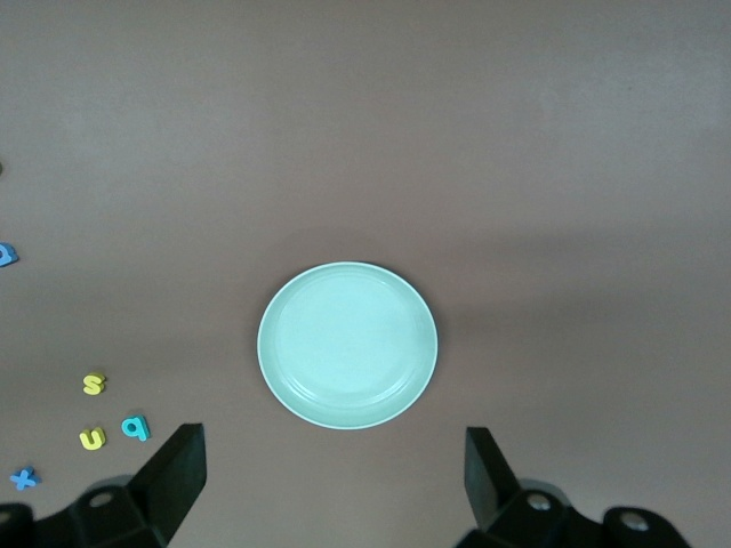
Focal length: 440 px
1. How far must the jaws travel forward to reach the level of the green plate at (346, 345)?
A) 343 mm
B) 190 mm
A
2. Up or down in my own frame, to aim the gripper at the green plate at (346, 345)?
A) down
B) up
A
